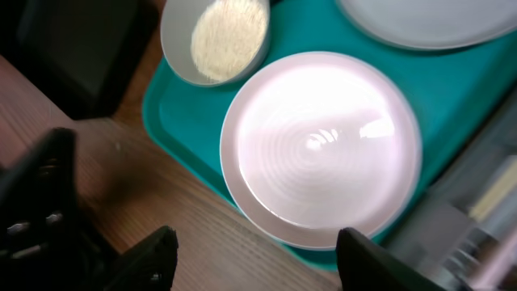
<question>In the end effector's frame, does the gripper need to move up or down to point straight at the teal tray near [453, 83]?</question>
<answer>Up.</answer>
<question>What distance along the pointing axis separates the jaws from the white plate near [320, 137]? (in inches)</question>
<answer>Approximately 6.7 in.</answer>
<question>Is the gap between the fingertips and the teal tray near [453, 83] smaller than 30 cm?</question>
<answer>Yep.</answer>
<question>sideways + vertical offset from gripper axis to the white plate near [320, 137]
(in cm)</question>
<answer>6.3 cm to the right, then 3.1 cm down.</answer>
